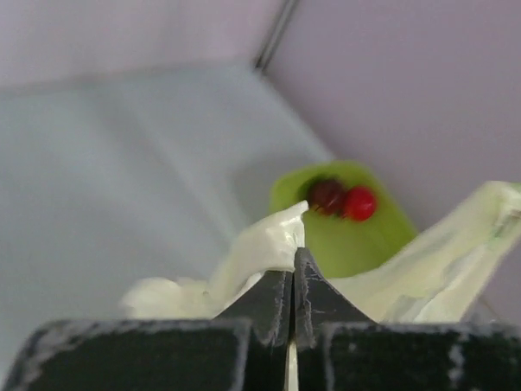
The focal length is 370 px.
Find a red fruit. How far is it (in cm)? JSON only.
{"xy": [361, 203], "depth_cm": 75.6}
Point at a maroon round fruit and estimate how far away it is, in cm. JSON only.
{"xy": [325, 194], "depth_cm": 73.2}
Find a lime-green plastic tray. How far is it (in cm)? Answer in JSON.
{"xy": [351, 246], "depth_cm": 76.3}
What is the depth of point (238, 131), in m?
0.811
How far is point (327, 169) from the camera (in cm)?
75.6
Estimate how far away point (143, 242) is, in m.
0.575
